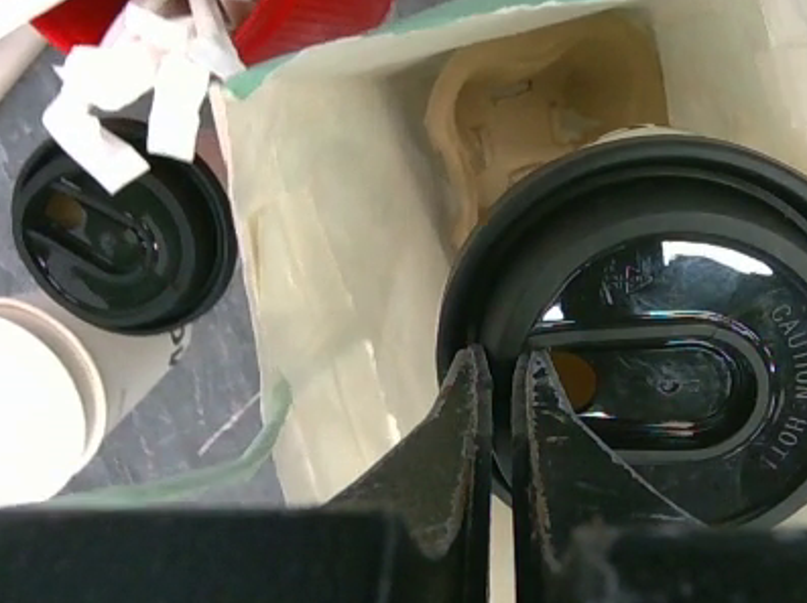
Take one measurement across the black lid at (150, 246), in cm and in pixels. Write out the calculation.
Actual size ≈ 8.8 cm
Endpoints: (24, 165), (222, 293)
Size in the image = √((222 - 24)² + (293 - 165)²) = 236 px
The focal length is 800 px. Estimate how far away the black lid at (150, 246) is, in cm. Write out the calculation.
Distance from the camera = focal length · actual size / size in the image = 800 · 8.8 / 236 = 29.8 cm
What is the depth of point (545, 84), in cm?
34.8
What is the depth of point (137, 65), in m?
0.203
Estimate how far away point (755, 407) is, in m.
0.147
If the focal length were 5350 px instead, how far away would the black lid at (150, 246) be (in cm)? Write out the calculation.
Distance from the camera = focal length · actual size / size in the image = 5350 · 8.8 / 236 = 199.5 cm
